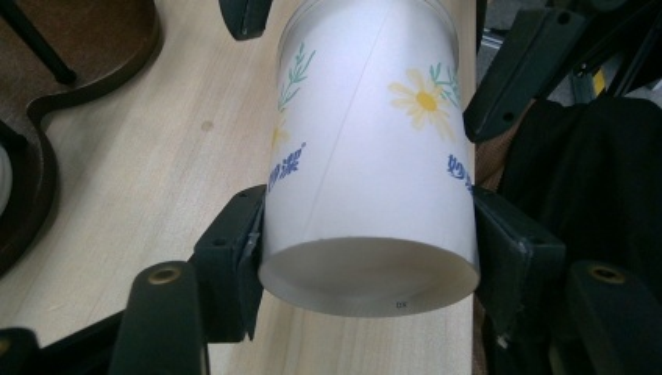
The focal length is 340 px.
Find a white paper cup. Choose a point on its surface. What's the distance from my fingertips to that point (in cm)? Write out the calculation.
Where the fingertips would meet: pixel (360, 210), depth ≈ 11.4 cm
White paper cup: pixel (369, 255), depth ≈ 6.3 cm
Ahead = object depth - fingertip depth = 6.3 - 11.4 = -5.1 cm
Right of the fingertips ≈ -0.3 cm
Down from the fingertips ≈ 0.5 cm
Total distance = √(ahead² + right² + down²) = √((-5.1)² + (-0.3)² + 0.5²) = 5.1 cm
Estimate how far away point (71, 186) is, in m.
0.150
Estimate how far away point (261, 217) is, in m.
0.078
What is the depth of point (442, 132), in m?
0.072
